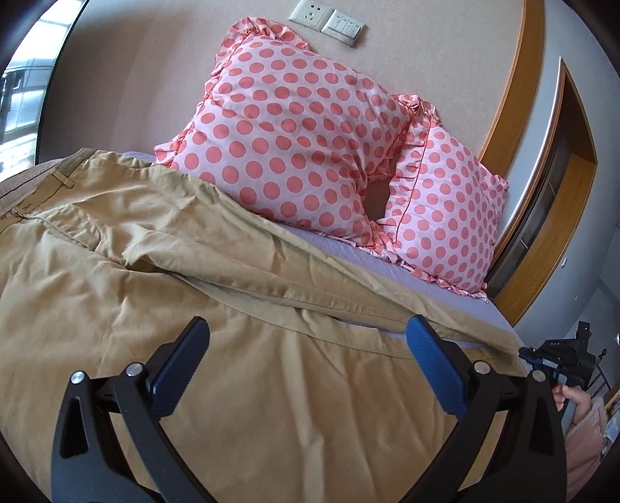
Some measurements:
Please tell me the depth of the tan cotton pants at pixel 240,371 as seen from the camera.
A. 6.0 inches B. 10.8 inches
A
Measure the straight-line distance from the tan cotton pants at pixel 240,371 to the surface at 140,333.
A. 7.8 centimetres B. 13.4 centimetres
A
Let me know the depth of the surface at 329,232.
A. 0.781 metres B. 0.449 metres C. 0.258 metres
B
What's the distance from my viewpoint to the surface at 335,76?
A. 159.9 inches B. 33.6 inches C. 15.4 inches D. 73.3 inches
C
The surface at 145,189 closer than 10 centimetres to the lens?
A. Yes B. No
B
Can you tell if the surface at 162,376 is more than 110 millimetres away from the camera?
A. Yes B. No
B
